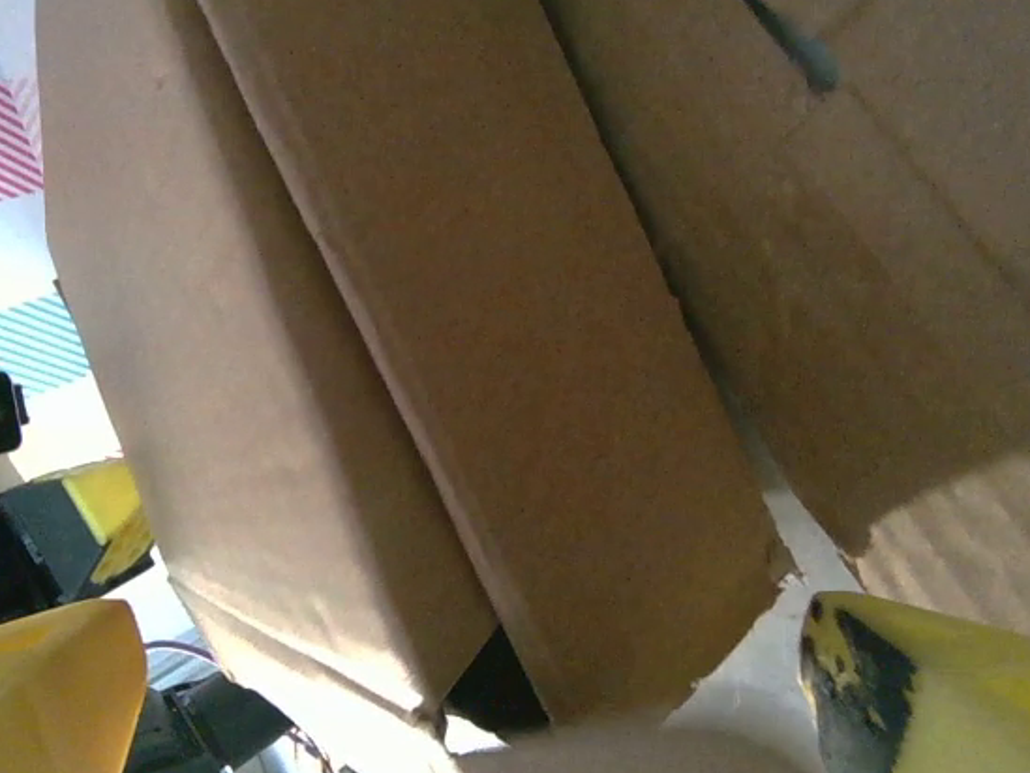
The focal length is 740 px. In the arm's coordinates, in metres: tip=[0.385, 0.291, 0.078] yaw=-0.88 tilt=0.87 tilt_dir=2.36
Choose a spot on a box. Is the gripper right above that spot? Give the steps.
Box: at (417, 411)
Where the gripper would land: (468, 635)
Gap right in the picture: about -0.013 m
Gap up in the picture: about 0.026 m
Picture right, in the arm's axes = (cos(yaw), sin(yaw)) = (cos(-0.88), sin(-0.88)) = (0.637, -0.771)
Picture up, in the arm's axes = (-sin(yaw), cos(yaw)) = (0.771, 0.637)
Move = gap right * picture right + gap up * picture up = -0.013 * (0.637, -0.771) + 0.026 * (0.771, 0.637) = (0.012, 0.027) m
Target = tip + move = (0.385, 0.291) + (0.012, 0.027) = (0.397, 0.318) m
Length of the move = sqrt(0.012^2 + 0.027^2) = 0.030 m
Lined up (within 0.02 m)? 0.030 >= 0.02, so no
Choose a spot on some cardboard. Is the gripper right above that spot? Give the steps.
Cardboard: at (892, 355)
Where the gripper would land: (468, 635)
Gap right in the picture: about 0.018 m
Gap up in the picture: about 0.024 m
Picture right, in the arm's axes = (cos(yaw), sin(yaw)) = (cos(-0.88), sin(-0.88)) = (0.637, -0.771)
Picture up, in the arm's axes = (-sin(yaw), cos(yaw)) = (0.771, 0.637)
Move = gap right * picture right + gap up * picture up = 0.018 * (0.637, -0.771) + 0.024 * (0.771, 0.637) = (0.030, 0.001) m
Target = tip + move = (0.385, 0.291) + (0.030, 0.001) = (0.415, 0.292) m
Length of the move = sqrt(0.030^2 + 0.001^2) = 0.030 m
Lined up (within 0.02 m)? 0.030 >= 0.02, so no
